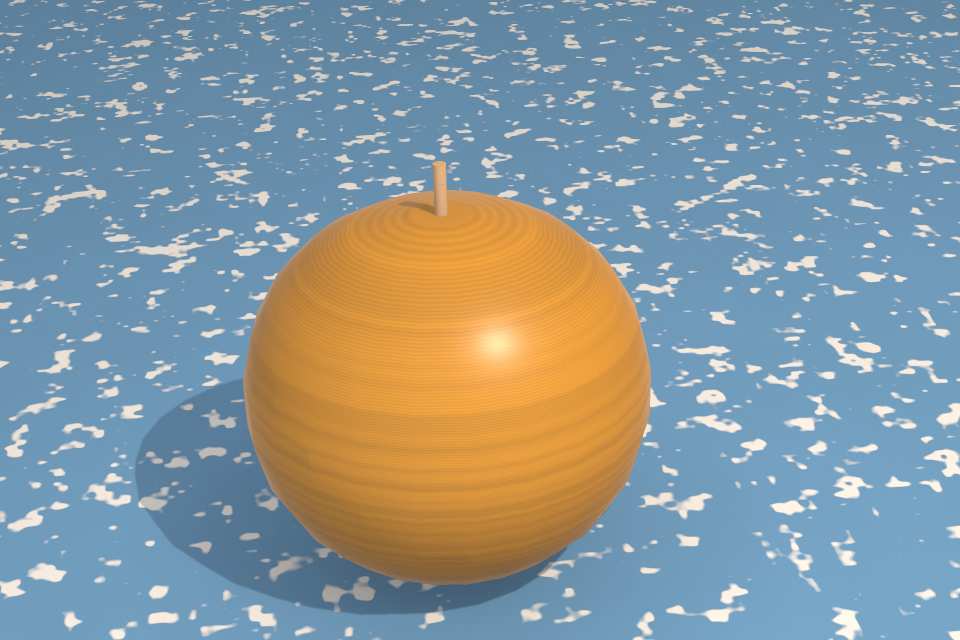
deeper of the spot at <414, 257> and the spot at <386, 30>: spot at <386, 30>
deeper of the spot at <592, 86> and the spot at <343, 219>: spot at <592, 86>
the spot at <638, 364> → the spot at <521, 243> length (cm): 3.3
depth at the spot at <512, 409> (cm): 29.9
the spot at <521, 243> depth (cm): 31.4
